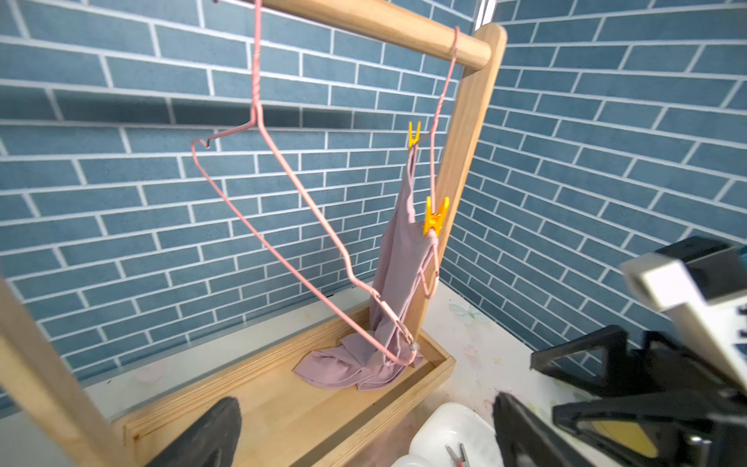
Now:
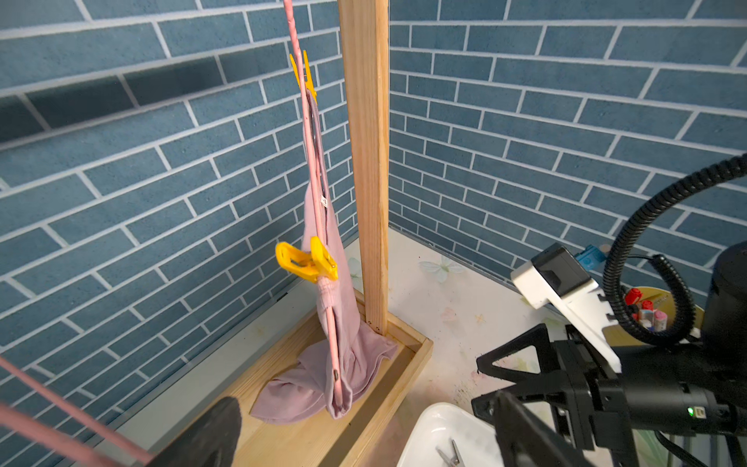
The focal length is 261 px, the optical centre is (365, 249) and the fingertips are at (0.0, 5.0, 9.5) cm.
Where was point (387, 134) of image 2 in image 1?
[464, 180]
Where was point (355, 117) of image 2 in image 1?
[445, 166]
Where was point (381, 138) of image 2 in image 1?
[460, 183]
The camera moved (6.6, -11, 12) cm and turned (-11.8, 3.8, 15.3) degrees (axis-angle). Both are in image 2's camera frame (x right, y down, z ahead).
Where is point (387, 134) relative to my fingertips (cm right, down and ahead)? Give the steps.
Same point in image 1: (464, 180)
Lens distortion: small
Corrected for the turn = (464, 180) rotated by (11.8, -3.8, -15.3) degrees = (422, 97)
Disparity in y = 97 - 134 = -37 px
Pixels from centre = 97 - 249 = -152 px
Depth = (focal length * move down - pixels from centre * move ahead) / disparity = (261 * (-11) - (-152) * 12) / (-37) = (-2871 - (-1824)) / (-37) = -1047 / (-37) = 28.3 cm
Right of the camera ~ 2.4 cm
Down from the camera ~ -11.7 cm
Offset = (right, down, depth) - fingertips = (2.4, -11.7, 28.3) - (0.0, 5.0, 9.5) = (2.4, -16.7, 18.8) cm
Between the fingers? no
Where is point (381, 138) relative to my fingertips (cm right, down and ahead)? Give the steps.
Same point in image 1: (460, 183)
Lens distortion: small
Corrected for the turn = (460, 183) rotated by (11.8, -3.8, -15.3) degrees = (419, 102)
Disparity in x = 419 - 381 = 38 px
Pixels from centre = 419 - 365 = 54 px
Depth = (focal length * move right - pixels from centre * move ahead) / disparity = (261 * 6.6 - 54 * 12) / 38 = (1722.6 - 648) / 38 = 1074.6 / 38 = 28.3 cm
Right of the camera ~ 1.8 cm
Down from the camera ~ -11.3 cm
Offset = (right, down, depth) - fingertips = (1.8, -11.3, 28.3) - (0.0, 5.0, 9.5) = (1.8, -16.3, 18.8) cm
Between the fingers? no
